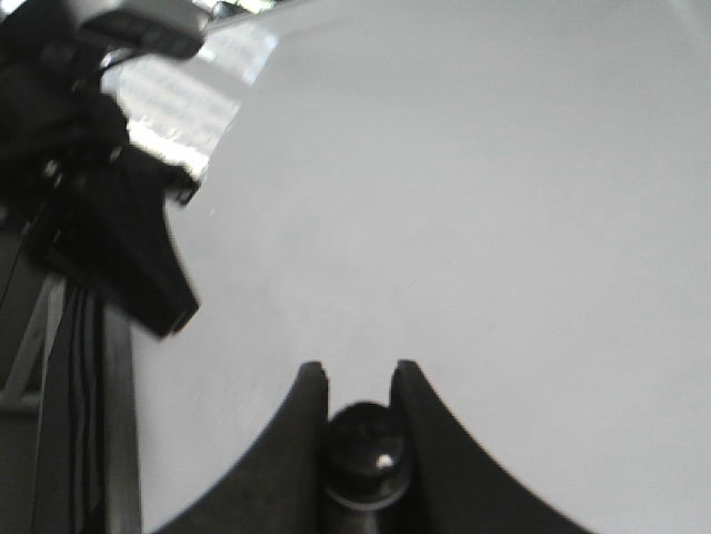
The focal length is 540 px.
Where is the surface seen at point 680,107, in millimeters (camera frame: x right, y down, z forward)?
(302, -139, 517)

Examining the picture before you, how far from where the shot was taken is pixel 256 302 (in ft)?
1.396

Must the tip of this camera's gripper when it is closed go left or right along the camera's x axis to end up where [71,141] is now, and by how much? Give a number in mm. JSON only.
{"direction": "left", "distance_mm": 124}

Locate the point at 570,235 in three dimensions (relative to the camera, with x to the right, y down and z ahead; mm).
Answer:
(163, -16, 424)

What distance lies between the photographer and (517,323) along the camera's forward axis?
0.376 metres

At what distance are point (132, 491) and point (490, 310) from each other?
257 millimetres

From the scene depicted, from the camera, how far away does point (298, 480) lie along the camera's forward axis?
0.236ft

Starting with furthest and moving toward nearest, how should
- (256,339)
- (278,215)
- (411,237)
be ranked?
(278,215) > (411,237) > (256,339)

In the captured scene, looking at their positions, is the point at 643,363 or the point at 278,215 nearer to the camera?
the point at 643,363

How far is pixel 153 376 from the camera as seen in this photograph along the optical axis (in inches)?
15.28

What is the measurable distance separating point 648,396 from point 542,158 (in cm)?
24.0

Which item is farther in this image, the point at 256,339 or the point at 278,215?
the point at 278,215

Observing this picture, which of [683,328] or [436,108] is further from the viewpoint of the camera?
[436,108]

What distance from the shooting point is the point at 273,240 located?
1.554 ft

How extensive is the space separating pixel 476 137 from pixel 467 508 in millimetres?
503

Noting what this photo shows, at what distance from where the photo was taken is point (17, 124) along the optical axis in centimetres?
22.4

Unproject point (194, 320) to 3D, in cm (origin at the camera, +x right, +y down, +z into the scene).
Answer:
(-12.7, 5.0, 42.0)

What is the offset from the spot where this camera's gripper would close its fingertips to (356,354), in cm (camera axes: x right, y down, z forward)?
(-0.3, 3.7, 26.1)

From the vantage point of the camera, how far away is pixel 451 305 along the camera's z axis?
39.4 centimetres

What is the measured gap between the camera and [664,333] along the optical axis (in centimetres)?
35.3

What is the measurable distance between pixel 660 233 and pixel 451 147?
0.657 ft

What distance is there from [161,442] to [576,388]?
10.35 inches

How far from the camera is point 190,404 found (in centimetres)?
36.8

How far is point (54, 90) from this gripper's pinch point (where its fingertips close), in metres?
0.207

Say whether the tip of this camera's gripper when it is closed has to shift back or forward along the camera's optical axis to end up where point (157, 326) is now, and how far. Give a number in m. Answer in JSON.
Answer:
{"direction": "forward", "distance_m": 0.134}

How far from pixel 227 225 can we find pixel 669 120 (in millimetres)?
417

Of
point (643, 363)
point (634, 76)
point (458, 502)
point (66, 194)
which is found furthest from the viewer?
point (634, 76)
